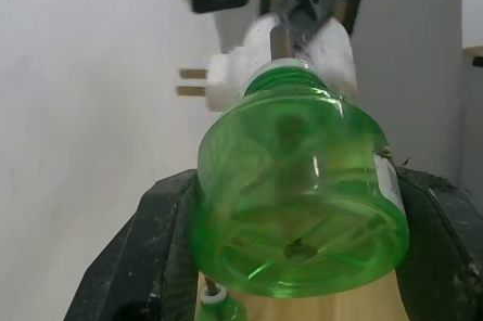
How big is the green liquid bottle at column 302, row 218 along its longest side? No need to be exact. 5 cm.
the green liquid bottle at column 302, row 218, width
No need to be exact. 4 cm.
